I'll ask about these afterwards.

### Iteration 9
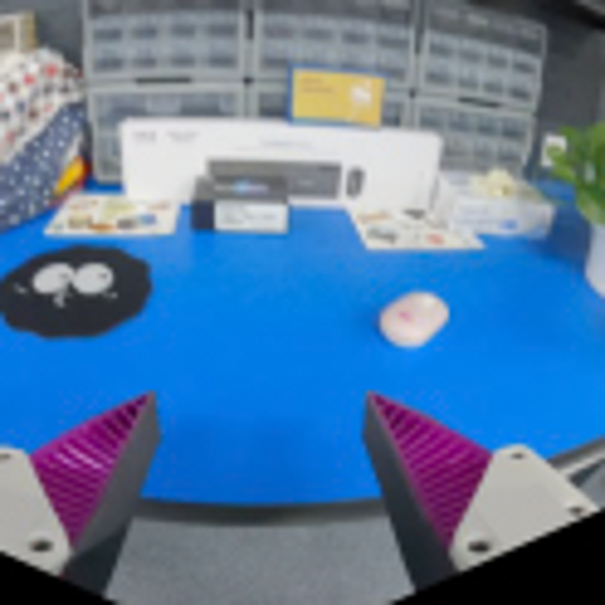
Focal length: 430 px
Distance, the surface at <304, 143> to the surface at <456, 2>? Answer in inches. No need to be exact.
It's about 15 inches.
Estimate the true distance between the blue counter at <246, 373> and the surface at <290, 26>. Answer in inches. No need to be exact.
Around 21 inches, point to point.

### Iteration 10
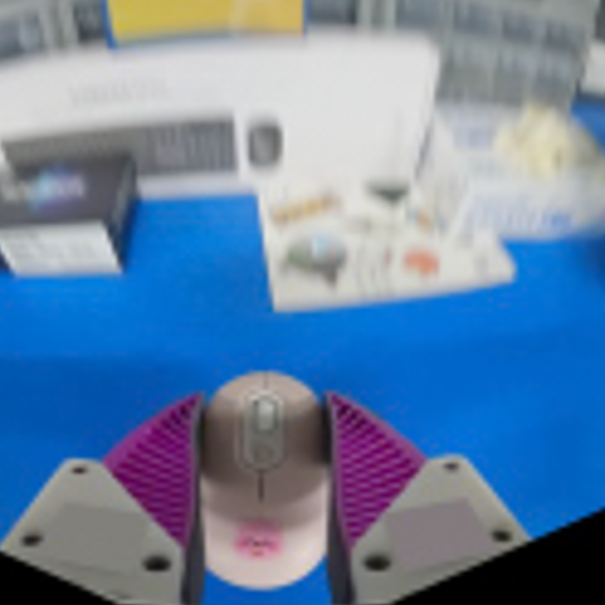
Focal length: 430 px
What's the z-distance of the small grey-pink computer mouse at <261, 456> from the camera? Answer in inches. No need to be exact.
Around 5 inches.
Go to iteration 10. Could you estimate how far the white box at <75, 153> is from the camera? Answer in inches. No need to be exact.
Approximately 13 inches.
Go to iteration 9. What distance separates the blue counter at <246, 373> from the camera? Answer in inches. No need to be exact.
The blue counter at <246, 373> sits about 16 inches away.
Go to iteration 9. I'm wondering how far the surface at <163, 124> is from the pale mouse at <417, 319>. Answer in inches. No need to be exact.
About 19 inches.
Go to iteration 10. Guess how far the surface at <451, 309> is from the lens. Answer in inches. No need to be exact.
That's 13 inches.
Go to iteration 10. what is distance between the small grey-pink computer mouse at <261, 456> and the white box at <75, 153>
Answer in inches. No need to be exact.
Best guess: 13 inches.
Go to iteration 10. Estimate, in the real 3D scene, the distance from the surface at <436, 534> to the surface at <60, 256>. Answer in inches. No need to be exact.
Straight line: 13 inches.
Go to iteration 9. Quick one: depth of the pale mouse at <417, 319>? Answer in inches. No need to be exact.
Somewhere near 18 inches.
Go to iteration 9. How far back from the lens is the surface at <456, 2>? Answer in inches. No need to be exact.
22 inches or so.
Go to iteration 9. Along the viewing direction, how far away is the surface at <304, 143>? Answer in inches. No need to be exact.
The depth is 26 inches.
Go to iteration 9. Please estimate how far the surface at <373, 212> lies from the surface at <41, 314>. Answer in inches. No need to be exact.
The distance is about 22 inches.
